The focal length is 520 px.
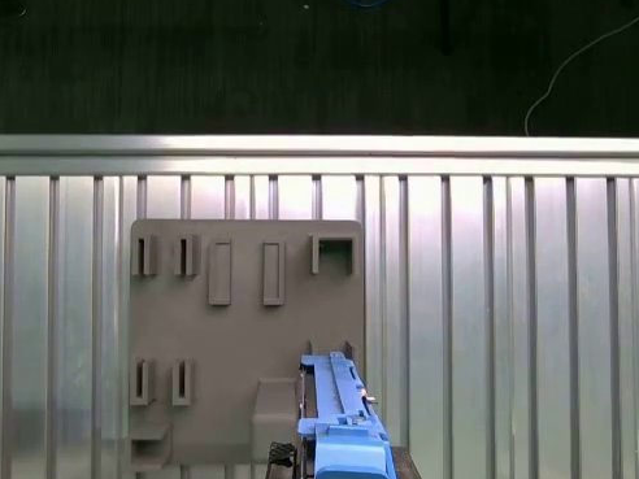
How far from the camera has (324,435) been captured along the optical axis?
0.127m

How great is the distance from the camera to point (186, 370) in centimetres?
43.5

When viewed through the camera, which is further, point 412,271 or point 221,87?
point 221,87

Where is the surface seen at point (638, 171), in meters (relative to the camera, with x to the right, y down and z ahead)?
(0.302, -0.064, 0.489)

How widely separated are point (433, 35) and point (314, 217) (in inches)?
40.94

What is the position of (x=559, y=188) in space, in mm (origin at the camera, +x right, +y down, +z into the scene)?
(226, -48, 487)

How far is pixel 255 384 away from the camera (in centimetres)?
44.8

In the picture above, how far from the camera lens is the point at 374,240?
47.4cm

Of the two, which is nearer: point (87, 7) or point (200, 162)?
point (200, 162)

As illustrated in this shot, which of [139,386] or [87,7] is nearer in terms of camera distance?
[139,386]

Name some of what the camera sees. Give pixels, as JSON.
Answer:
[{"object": "disk", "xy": [333, 405]}]

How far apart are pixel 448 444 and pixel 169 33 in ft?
3.901

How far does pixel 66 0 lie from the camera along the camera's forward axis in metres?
1.273

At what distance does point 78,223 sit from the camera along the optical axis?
45.8 cm

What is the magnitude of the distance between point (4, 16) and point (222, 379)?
4.179 ft

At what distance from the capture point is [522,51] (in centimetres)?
134.8

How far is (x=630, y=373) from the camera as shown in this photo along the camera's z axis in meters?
0.482

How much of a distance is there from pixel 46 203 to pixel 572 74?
4.383 feet
